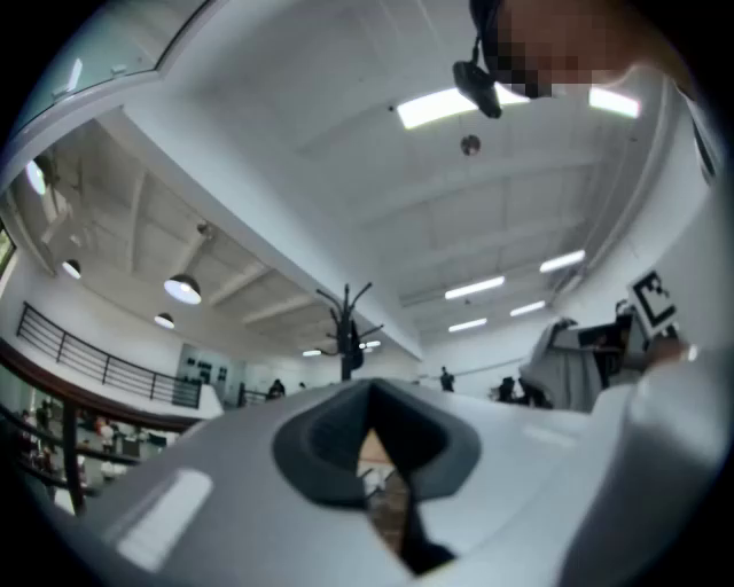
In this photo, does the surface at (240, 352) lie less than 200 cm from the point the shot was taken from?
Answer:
nope
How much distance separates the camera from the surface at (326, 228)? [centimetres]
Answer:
around 202.0 cm
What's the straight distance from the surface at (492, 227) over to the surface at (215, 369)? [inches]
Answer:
around 383.2 in
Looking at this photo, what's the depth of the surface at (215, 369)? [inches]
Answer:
around 201.1 in
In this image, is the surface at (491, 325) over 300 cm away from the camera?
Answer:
yep
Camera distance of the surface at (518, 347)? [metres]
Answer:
around 4.433 m
